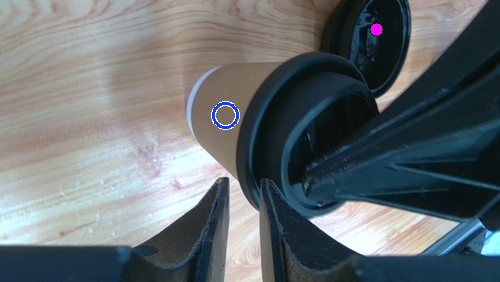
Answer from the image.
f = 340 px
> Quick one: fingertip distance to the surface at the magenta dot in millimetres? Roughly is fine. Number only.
214
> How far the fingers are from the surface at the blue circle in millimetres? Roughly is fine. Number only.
47
